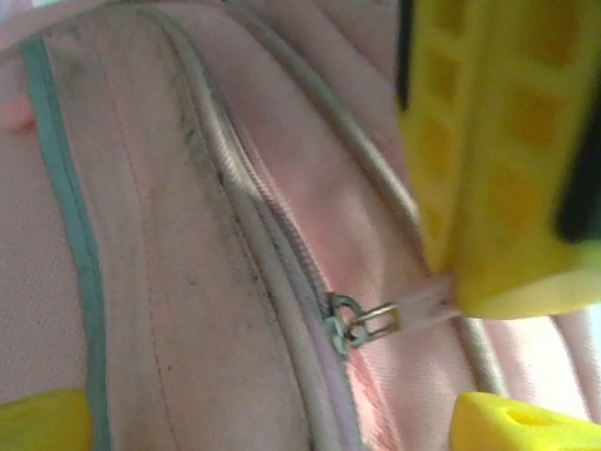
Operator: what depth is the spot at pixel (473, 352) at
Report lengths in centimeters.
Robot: About 12.0 cm.
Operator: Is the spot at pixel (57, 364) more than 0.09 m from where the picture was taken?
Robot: yes
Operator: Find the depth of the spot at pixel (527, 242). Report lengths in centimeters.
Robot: Maybe 7.1 cm.
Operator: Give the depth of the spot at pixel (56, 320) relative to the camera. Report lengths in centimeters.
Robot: Roughly 13.9 cm from the viewpoint.
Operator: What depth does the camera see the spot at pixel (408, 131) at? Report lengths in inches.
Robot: Looks like 3.8 in.
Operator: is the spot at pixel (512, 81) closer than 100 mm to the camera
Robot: yes
